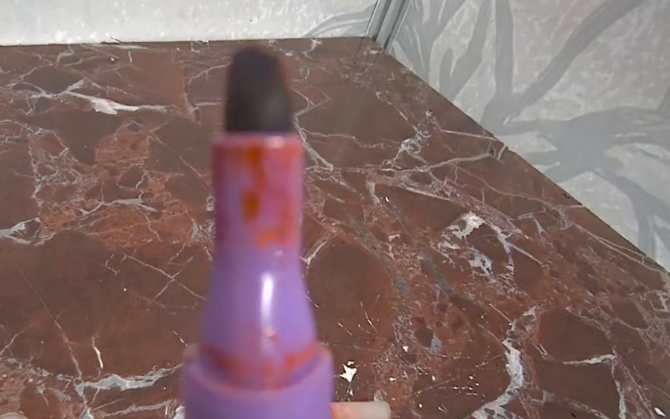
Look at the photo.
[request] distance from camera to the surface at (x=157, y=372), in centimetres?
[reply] 25.4 cm
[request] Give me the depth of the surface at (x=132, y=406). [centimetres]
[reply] 23.4 cm
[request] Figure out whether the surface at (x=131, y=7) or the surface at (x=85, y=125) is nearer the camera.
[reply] the surface at (x=85, y=125)
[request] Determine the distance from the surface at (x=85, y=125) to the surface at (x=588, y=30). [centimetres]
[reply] 56.1 cm
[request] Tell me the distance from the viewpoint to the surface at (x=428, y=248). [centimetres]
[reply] 43.5 cm
